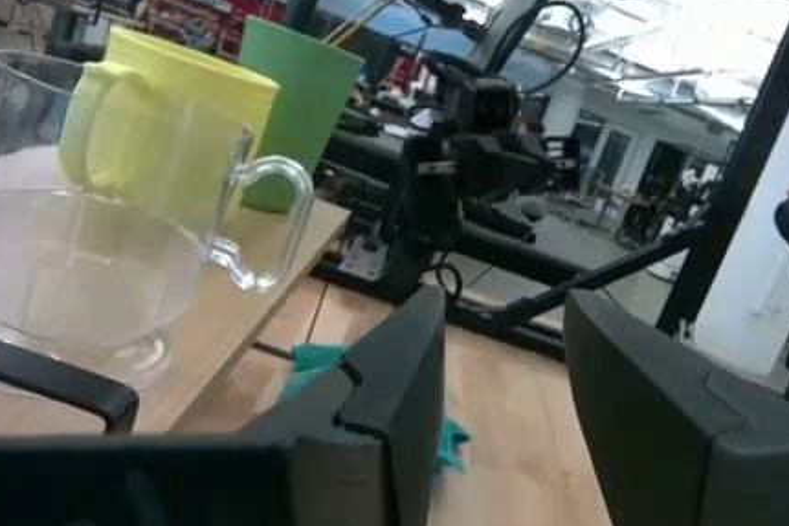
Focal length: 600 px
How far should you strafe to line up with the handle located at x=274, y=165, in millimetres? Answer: Left by 68 millimetres.
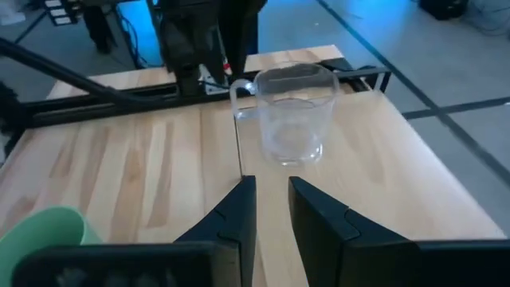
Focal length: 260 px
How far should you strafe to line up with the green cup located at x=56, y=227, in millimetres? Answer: Left by 230 millimetres.
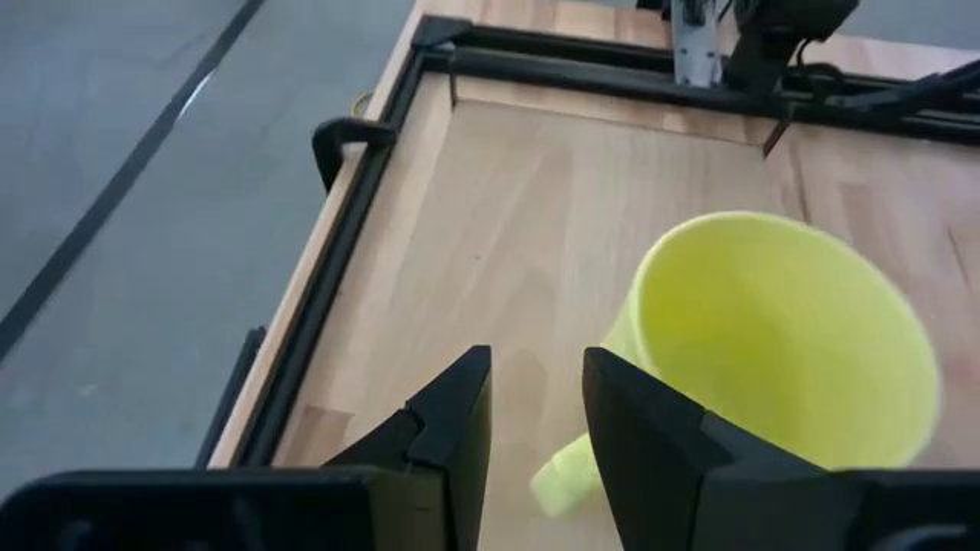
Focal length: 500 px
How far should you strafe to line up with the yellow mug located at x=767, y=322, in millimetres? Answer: Right by 80 millimetres.
